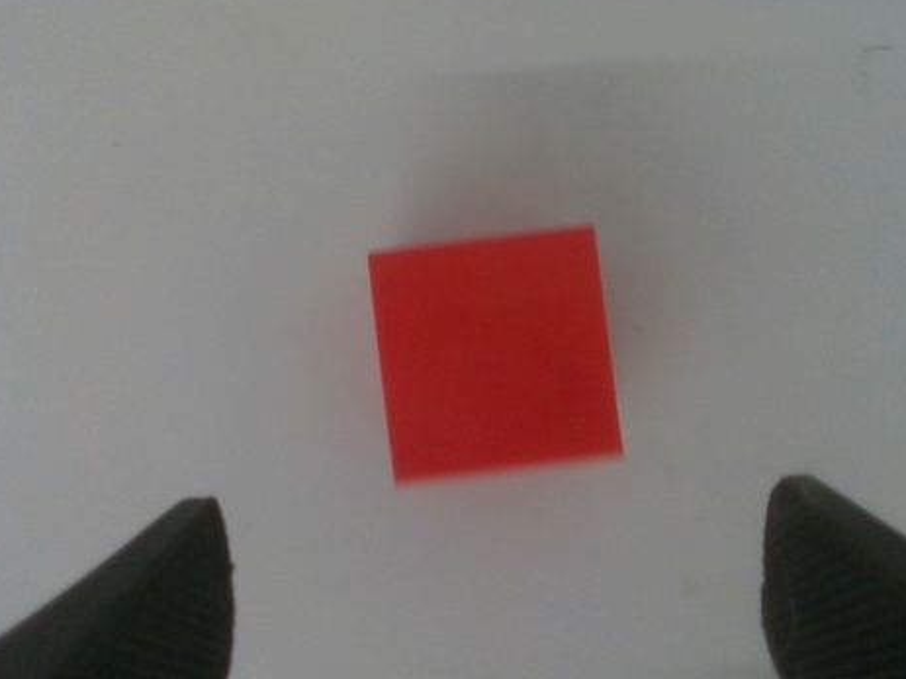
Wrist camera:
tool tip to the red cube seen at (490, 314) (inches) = 3.2
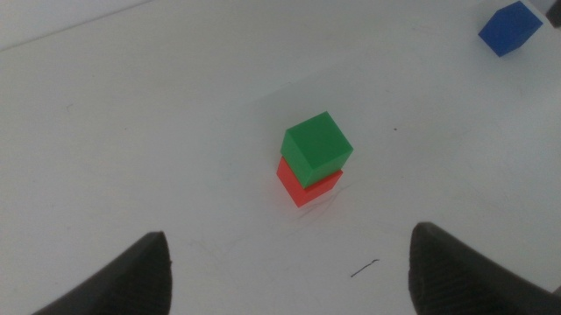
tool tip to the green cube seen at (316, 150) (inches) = 10.4
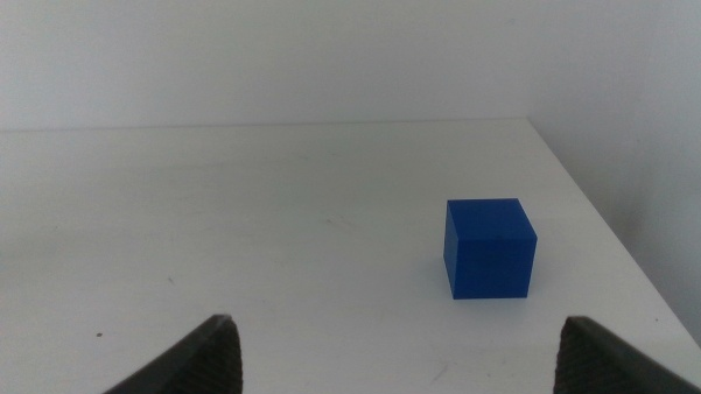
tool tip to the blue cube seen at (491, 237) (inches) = 9.2
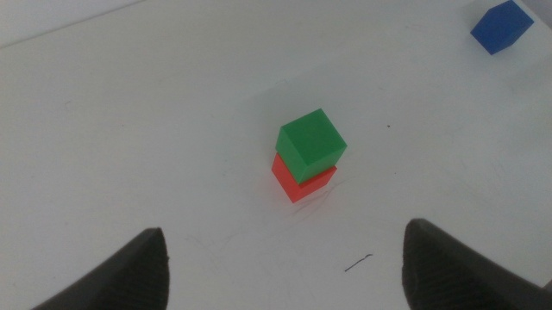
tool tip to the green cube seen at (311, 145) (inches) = 10.4
